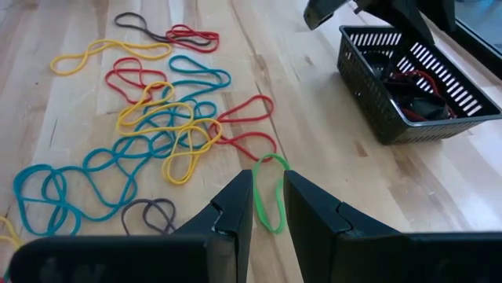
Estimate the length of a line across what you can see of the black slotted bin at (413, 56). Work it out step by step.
Real size ≈ 16.1 cm
Opposite edges: (340, 30), (451, 135)
Size in pixels = √((451 - 340)² + (135 - 30)²) = 153 px
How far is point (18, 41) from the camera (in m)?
0.307
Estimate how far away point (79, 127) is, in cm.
24.4
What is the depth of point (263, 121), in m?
0.273
